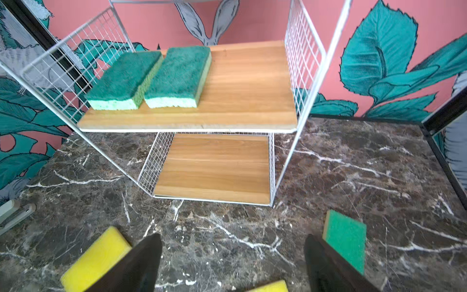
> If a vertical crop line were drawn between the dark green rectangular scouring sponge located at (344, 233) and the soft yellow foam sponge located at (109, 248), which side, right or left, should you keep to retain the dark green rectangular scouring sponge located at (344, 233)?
right
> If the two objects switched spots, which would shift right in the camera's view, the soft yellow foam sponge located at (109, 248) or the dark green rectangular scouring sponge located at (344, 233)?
the soft yellow foam sponge
